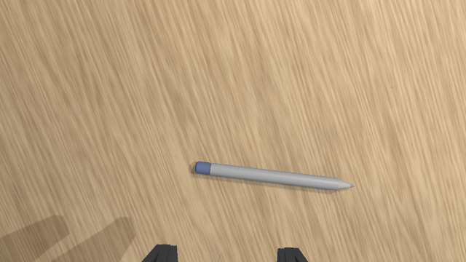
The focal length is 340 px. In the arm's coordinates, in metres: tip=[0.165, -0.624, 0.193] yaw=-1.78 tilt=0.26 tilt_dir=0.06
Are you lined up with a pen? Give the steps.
Pen: at (271, 176)
Where the gripper would land: (247, 168)
Offset right in the image ≈ 0.015 m
Offset up in the image ≈ -0.003 m
Image right, in the arm's axes = (cos(yaw), sin(yaw)) = (cos(-1.78), sin(-1.78)) = (-0.208, -0.978)
Image up, in the arm's axes = (-sin(yaw), cos(yaw)) = (0.978, -0.208)
Move = offset right · image right + offset up · image up = 0.015 · (-0.208, -0.978) + (-0.003) · (0.978, -0.208) = (-0.006, -0.014) m
New position = tip + move = (0.165, -0.624) + (-0.006, -0.014) = (0.159, -0.638) m
Distance to move = √((-0.006)² + (-0.014)²) = 0.015 m
Lined up (within 0.02 m)? 0.015 < 0.02, so yes
